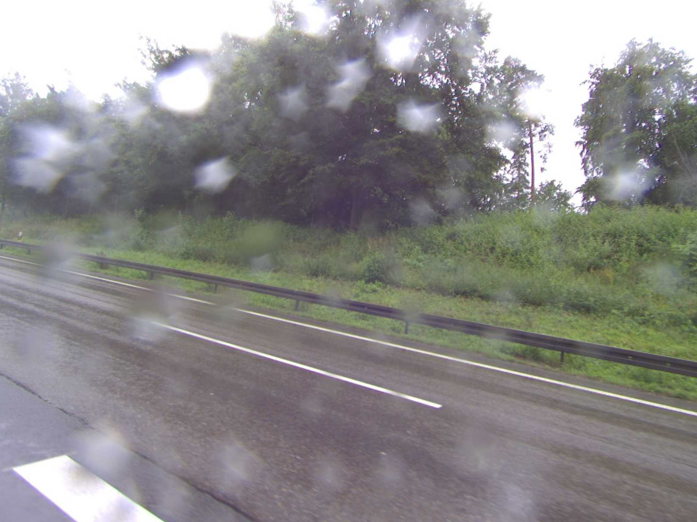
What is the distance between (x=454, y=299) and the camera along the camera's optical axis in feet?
45.9

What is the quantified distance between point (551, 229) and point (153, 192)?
85.1ft

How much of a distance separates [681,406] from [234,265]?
670 inches

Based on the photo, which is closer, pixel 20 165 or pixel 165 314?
pixel 165 314

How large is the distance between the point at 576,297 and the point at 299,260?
11.2m

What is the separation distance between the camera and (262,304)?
47.8ft

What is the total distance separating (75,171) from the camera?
124 ft

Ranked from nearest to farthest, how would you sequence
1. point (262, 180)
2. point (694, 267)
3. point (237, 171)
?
point (694, 267) → point (237, 171) → point (262, 180)

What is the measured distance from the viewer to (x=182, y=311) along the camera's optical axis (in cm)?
1109

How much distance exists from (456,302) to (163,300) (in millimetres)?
8882

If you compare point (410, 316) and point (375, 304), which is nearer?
point (410, 316)

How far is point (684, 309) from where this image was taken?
35.9 ft

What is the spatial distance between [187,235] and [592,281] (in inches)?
870

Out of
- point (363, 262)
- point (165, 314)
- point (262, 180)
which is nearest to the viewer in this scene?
point (165, 314)

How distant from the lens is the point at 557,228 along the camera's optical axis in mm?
16674

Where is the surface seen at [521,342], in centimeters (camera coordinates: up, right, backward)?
(-185, 411, -992)

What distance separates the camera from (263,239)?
76.2ft

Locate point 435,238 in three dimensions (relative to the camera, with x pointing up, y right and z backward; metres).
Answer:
(0.94, 3.80, -18.47)

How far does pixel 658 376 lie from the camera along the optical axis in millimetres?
8699

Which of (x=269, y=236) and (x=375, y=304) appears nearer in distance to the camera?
(x=375, y=304)

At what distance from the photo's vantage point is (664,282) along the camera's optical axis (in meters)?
12.2

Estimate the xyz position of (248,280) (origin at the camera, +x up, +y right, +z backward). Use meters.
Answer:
(-0.77, -4.02, -17.71)

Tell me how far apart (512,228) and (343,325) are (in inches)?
352
